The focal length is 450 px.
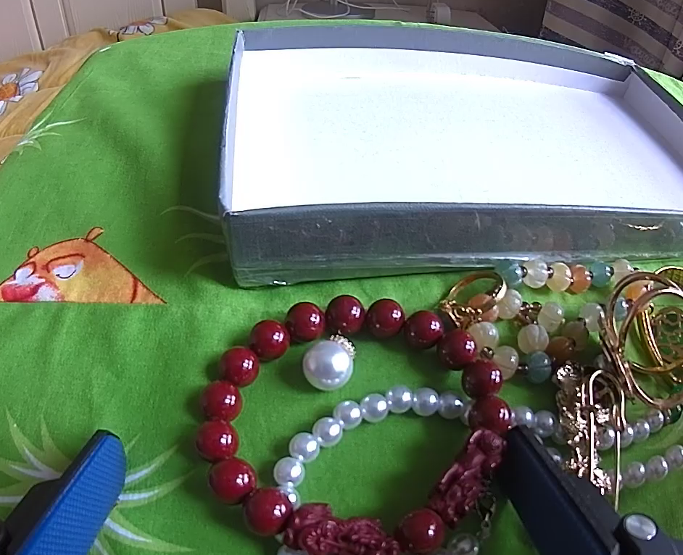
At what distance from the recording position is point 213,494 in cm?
9.5

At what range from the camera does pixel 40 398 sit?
0.113 metres

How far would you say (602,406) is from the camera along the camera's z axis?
111 millimetres

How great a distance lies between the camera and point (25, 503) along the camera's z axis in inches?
2.61

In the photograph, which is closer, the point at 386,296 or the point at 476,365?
the point at 476,365

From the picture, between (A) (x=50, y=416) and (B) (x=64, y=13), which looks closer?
(A) (x=50, y=416)

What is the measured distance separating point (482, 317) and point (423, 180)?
0.074 meters

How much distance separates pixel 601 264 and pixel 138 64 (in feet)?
1.015

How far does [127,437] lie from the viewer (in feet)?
0.357

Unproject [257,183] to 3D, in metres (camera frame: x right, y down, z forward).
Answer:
(-0.033, -0.038, 0.176)

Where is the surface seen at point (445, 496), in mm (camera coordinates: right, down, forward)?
(25, 50, 92)

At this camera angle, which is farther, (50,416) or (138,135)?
(138,135)

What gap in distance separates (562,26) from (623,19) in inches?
5.09

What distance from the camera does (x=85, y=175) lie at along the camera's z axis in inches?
7.20

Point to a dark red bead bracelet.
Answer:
(349, 421)

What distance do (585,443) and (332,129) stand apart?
0.562 ft

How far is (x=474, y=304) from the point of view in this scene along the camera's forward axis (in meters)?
0.134

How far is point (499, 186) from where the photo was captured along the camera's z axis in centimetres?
18.7
